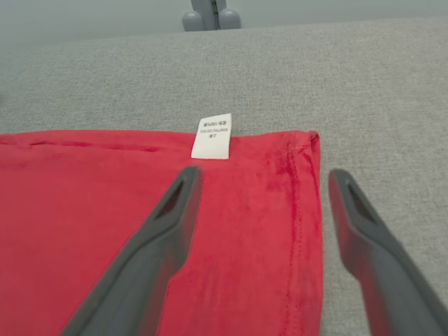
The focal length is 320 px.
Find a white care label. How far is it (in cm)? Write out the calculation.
Position in the image: (215, 125)
Endpoints: (196, 135), (229, 137)
Apparent size = √((229 − 196)² + (137 − 135)²) = 33 px
True size ≈ 2.3 cm
Depth = focal length × true size / apparent size = 320 × 2.3 / 33 = 22.3 cm
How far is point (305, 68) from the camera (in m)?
0.279
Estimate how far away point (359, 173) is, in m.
0.203
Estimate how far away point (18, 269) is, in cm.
17.2
